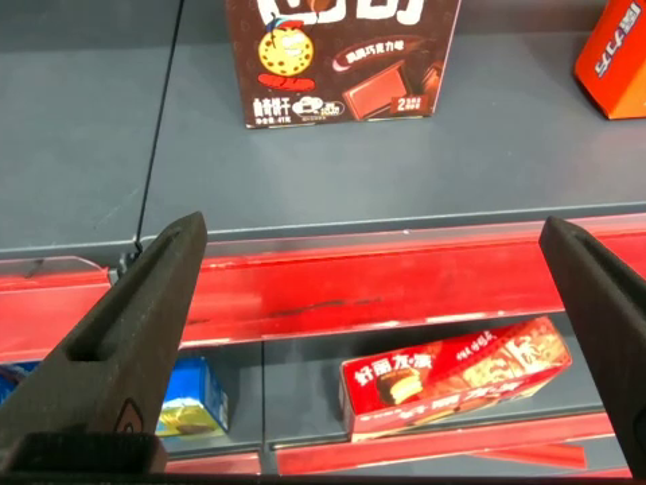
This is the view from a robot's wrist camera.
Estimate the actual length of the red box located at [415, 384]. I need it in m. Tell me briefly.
I'd say 0.248 m.
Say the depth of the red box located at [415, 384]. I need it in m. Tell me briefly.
Somewhere near 0.449 m.
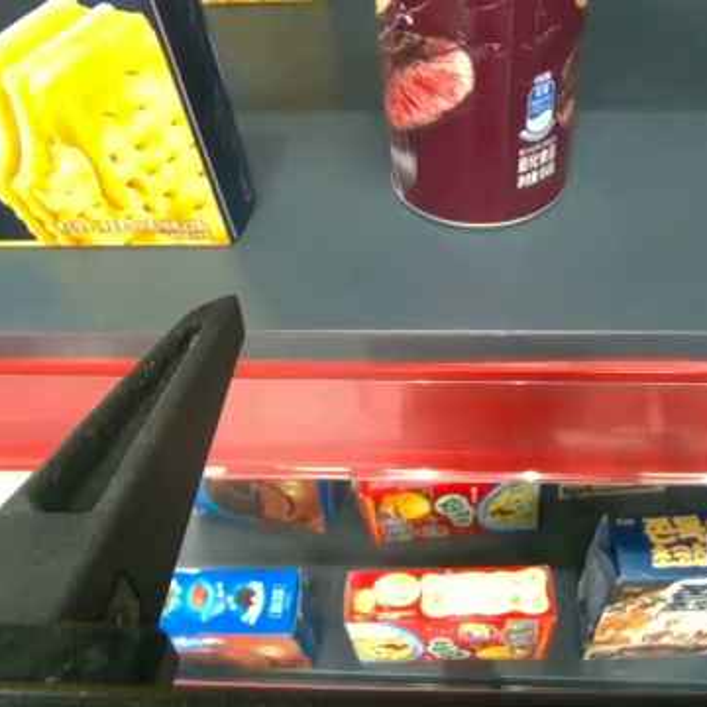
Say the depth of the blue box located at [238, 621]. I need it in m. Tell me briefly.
Somewhere near 0.446 m.
